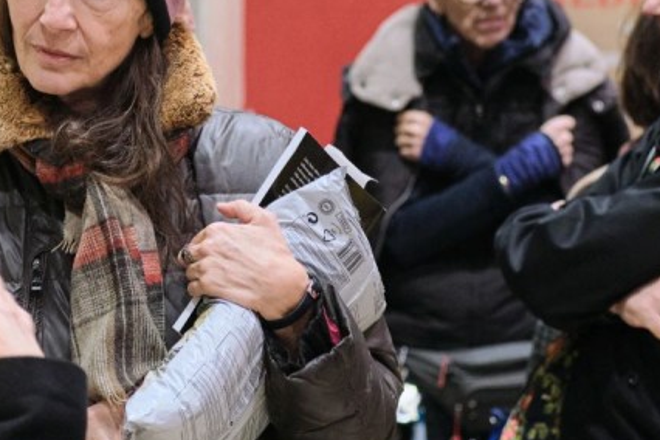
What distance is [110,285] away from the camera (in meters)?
2.03

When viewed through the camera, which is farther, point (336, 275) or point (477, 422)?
point (477, 422)

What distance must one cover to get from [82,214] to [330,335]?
343 millimetres

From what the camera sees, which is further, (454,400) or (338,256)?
(454,400)

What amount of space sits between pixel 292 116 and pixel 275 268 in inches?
139

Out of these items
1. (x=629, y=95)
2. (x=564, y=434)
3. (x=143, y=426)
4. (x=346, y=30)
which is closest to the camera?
(x=143, y=426)

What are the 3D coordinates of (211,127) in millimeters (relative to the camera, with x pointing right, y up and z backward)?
(-158, 123, -2230)

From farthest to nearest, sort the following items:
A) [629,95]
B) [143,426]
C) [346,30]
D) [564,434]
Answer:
[346,30], [629,95], [564,434], [143,426]

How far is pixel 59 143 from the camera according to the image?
2070 mm

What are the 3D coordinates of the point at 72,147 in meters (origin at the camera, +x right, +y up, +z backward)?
(-0.32, 0.09, -2.07)

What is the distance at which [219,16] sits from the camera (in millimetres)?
5230

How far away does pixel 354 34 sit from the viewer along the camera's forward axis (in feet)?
18.2

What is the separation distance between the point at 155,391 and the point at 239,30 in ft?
12.1

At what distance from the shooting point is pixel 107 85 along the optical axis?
2191mm

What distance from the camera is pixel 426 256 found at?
3.96 metres

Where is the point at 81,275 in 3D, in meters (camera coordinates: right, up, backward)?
(-0.30, -0.07, -2.04)

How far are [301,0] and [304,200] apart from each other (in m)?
3.50

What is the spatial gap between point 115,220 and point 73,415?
535 millimetres

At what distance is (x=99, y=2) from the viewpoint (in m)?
2.12

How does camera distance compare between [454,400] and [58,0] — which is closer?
[58,0]

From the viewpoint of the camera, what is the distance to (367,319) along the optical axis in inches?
85.7

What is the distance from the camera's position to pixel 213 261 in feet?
6.66

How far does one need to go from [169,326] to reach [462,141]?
200cm
